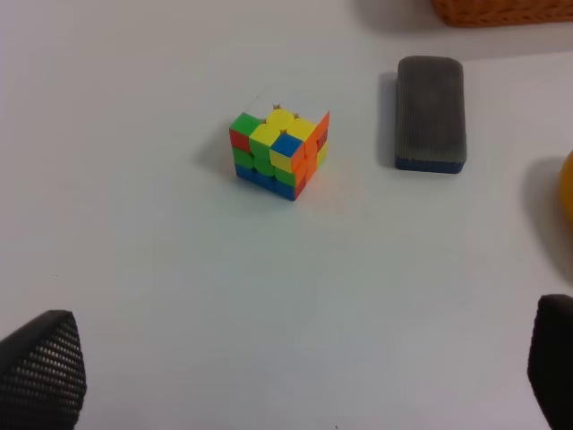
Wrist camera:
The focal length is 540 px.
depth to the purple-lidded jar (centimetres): Purple-lidded jar not visible.
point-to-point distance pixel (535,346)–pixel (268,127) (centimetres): 22.8
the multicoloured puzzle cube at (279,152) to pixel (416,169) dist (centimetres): 9.5
